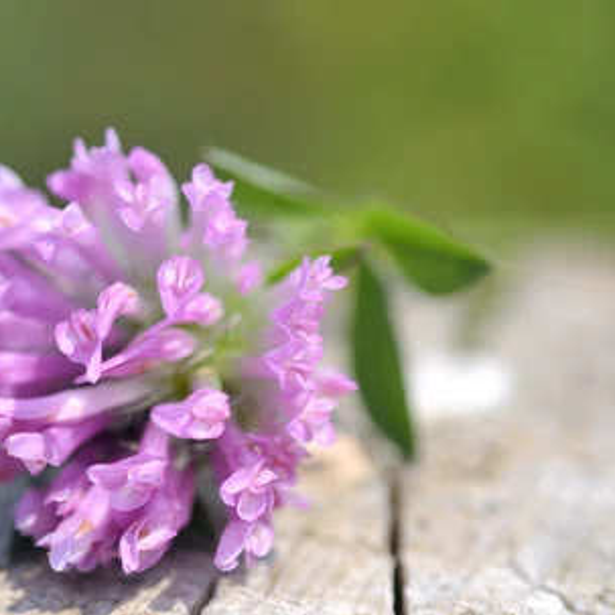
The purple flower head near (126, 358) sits 11.5 cm from the camera.
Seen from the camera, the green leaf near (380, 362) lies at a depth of 13.4 cm.
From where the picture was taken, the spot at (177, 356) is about 11.8 cm away.
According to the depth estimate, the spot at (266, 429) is 12.0 cm from the camera.
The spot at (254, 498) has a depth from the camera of 11.6 cm.
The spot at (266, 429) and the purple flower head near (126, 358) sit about 1.0 cm from each other.
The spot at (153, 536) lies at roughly 11.5 cm from the camera.
